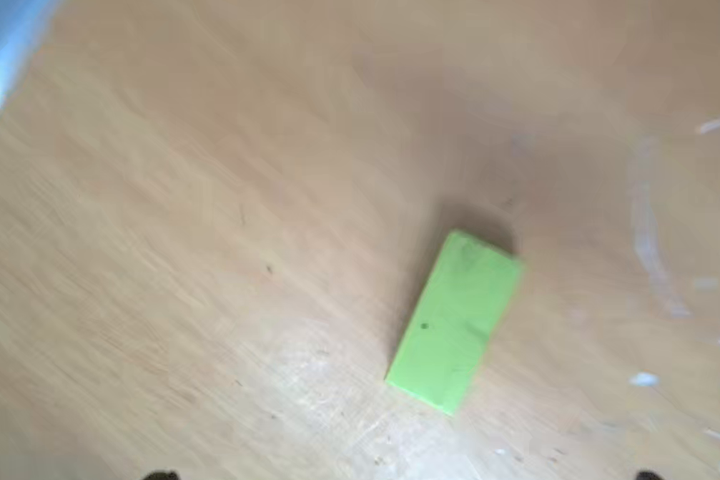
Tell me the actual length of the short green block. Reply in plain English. About 61 millimeters, I think.
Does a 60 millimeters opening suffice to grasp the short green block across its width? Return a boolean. True
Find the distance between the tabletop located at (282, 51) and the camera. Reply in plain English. 192 millimeters, roughly.
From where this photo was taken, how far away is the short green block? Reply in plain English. Approximately 176 millimeters.
